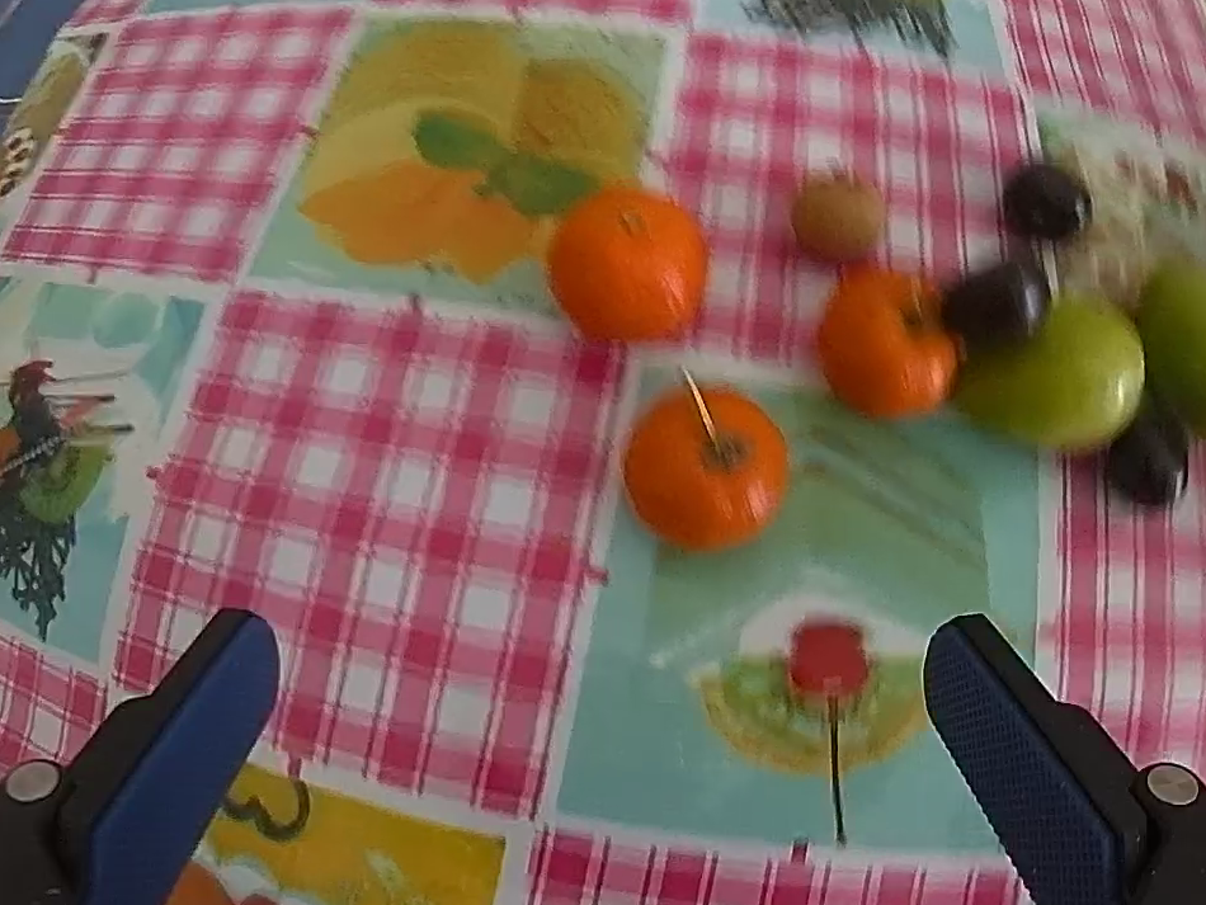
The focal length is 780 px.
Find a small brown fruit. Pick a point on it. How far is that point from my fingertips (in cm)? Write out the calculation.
Where the fingertips would meet: at (593, 589), depth: about 13.1 cm
Small brown fruit: at (837, 217), depth: about 19.8 cm
Forward = object depth - fingertip depth = 19.8 - 13.1 = 6.7 cm
Right of the fingertips: about 6.5 cm
Down from the fingertips: about -8.0 cm
Straight-line distance = sqrt(forward^2 + right^2 + down^2) = sqrt(6.7^2 + 6.5^2 + (-8.0)^2) = 12.3 cm
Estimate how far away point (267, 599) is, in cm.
18.4
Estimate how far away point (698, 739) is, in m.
0.17
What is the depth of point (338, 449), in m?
0.20
